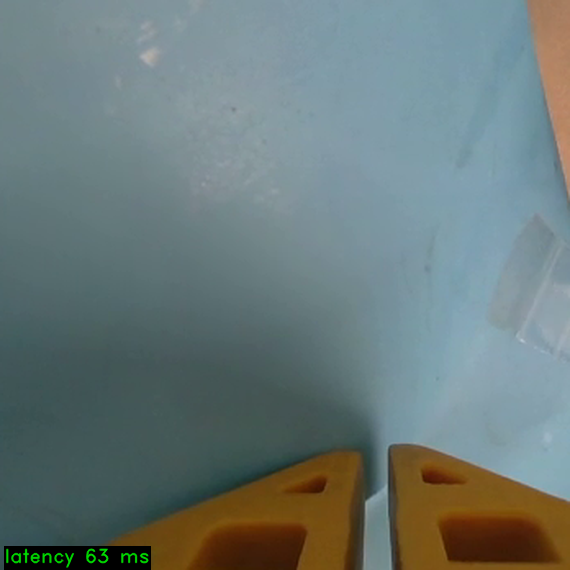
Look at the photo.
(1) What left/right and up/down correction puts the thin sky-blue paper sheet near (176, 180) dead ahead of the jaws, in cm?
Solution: 2 cm left; 5 cm up
